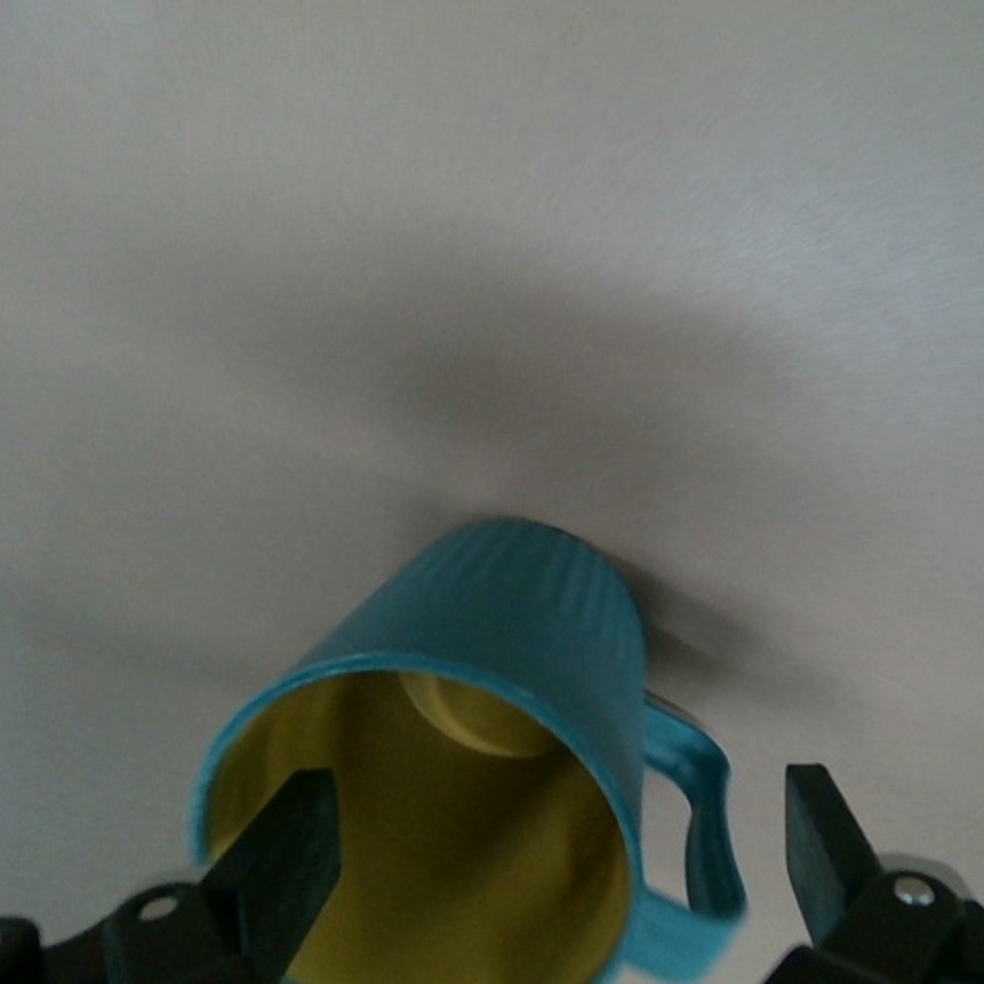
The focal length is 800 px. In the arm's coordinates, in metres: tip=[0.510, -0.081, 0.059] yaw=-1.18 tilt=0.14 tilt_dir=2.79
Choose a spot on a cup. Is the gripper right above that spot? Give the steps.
Cup: at (488, 728)
Spot straight below the gripper: (591, 668)
Gap right in the picture ≈ -0.029 m
Gap up in the picture ≈ -0.018 m
Picture right, in the arm's axes = (cos(yaw), sin(yaw)) = (cos(-1.18), sin(-1.18)) = (0.381, -0.925)
Picture up, in the arm's axes = (-sin(yaw), cos(yaw)) = (0.925, 0.381)
Move = gap right × picture right + gap up × picture up = -0.029 × (0.381, -0.925) + (-0.018) × (0.925, 0.381) = (-0.028, 0.020) m
Goal = tip + move = (0.510, -0.081) + (-0.028, 0.020) = (0.482, -0.061) m
Distance to move = √((-0.028)² + 0.020²) = 0.034 m
Lined up (within 0.02 m)? 0.034 ≥ 0.02, so no
